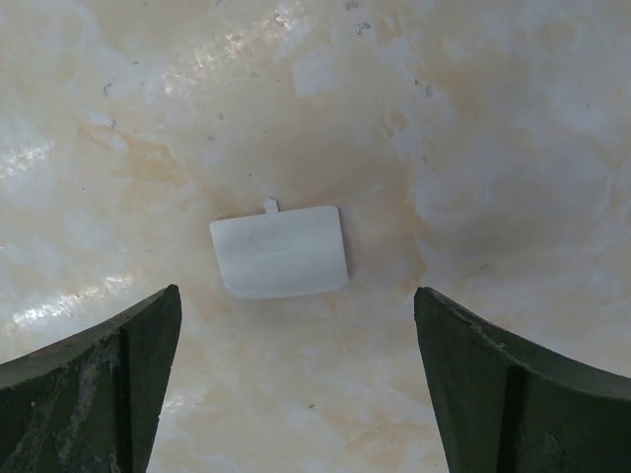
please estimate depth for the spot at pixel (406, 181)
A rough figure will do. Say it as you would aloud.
fifteen centimetres

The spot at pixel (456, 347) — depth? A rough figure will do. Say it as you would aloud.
eleven centimetres

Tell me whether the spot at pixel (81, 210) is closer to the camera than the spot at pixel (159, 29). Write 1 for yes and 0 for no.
0

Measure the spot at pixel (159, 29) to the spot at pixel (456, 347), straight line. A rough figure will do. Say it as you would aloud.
thirteen centimetres

